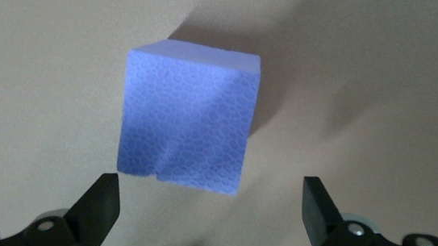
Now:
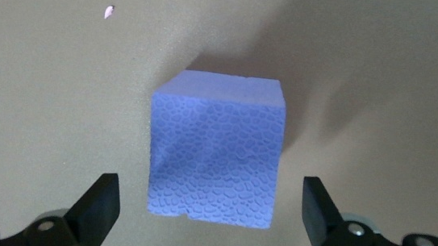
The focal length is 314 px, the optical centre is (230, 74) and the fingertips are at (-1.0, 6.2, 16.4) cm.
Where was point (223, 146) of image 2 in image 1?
[196, 109]
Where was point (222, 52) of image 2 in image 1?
[206, 25]
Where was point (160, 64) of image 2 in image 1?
[143, 32]
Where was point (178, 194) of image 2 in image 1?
[148, 155]
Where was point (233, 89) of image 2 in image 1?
[212, 57]
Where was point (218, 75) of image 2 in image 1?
[200, 46]
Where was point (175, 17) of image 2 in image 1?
out of view
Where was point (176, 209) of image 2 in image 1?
[145, 170]
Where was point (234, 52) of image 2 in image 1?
[220, 28]
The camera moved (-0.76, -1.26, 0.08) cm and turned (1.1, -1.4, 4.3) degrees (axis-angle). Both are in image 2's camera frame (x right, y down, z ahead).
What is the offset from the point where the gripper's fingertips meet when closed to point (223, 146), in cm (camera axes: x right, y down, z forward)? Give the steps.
Match in image 1: (196, 109)
Lens distortion: small
Without the rotation = (196, 109) rotated by (-1.1, 1.4, -4.3) degrees = (207, 117)
Disparity in y = 117 - 146 = -29 px
Pixels from centre = 117 - 74 = 43 px
Depth = (focal length · move down - pixels from centre · move ahead) / disparity = (314 · (-1.26) - 43 · 0.08) / (-29) = (-395.64 - 3.44) / (-29) = -399.08 / (-29) = 13.8 cm
Right of the camera = (x - centre x) · depth / focal length = (223 - 230) · 13.8 / 314 = -0.3 cm
Down from the camera = (y - centre y) · depth / focal length = (146 - 74) · 13.8 / 314 = 3.2 cm
From the fingertips = (right, down, depth) - fingertips = (-0.3, 3.2, 13.8) - (-1.0, 6.2, 16.4) = (0.7, -3.0, -2.6) cm
Between the fingers? no
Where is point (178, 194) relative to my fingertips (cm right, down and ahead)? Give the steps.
Match in image 1: (148, 155)
Lens distortion: small
Without the rotation = (148, 155) rotated by (-1.1, 1.4, -4.3) degrees = (162, 167)
Disparity in y = 167 - 194 = -27 px
Pixels from centre = 167 - 74 = 93 px
Depth = (focal length · move down - pixels from centre · move ahead) / disparity = (314 · (-1.26) - 93 · 0.08) / (-27) = (-395.64 - 7.44) / (-27) = -403.08 / (-27) = 14.9 cm
Right of the camera = (x - centre x) · depth / focal length = (178 - 230) · 14.9 / 314 = -2.5 cm
Down from the camera = (y - centre y) · depth / focal length = (194 - 74) · 14.9 / 314 = 5.7 cm
From the fingertips = (right, down, depth) - fingertips = (-2.5, 5.7, 14.9) - (-1.0, 6.2, 16.4) = (-1.5, -0.5, -1.5) cm
Between the fingers? yes
